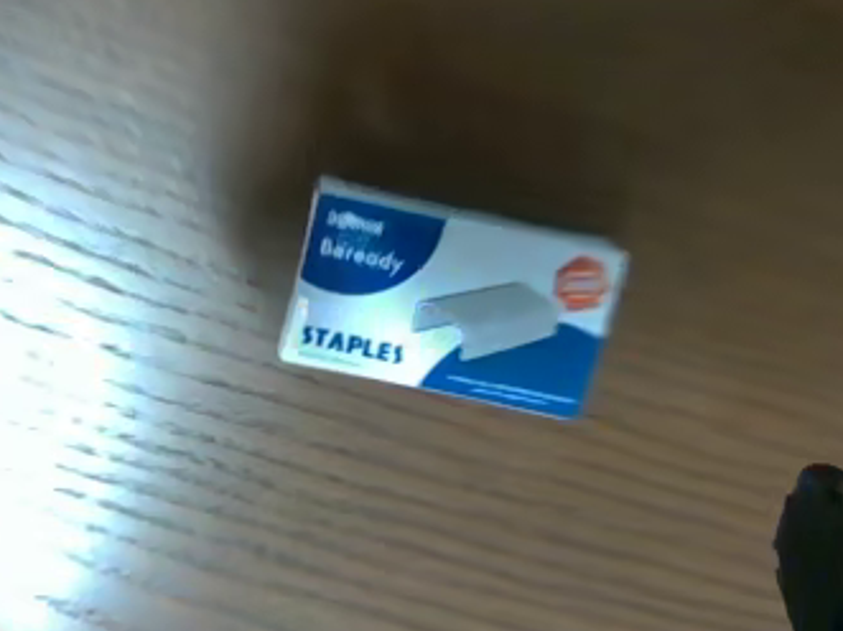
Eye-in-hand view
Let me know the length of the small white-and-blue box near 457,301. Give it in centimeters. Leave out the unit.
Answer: 5.1
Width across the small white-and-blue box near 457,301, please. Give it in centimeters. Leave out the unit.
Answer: 3.0
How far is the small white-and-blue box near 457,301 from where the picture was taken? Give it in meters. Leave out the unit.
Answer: 0.132
